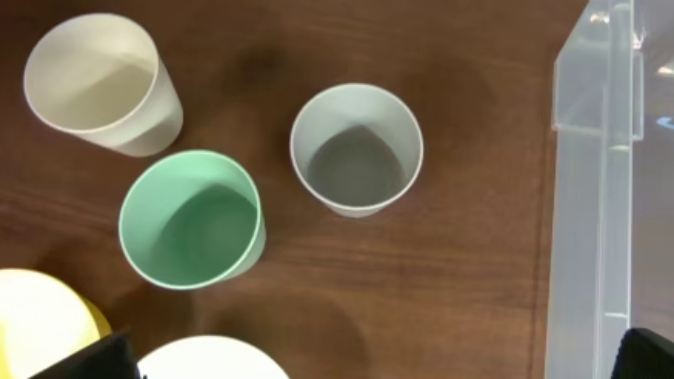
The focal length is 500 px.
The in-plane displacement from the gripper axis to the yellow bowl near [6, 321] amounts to 25.0 centimeters left and 15.6 centimeters down.
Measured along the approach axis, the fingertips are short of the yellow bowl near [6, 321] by 18.3 centimeters.
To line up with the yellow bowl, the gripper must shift left.
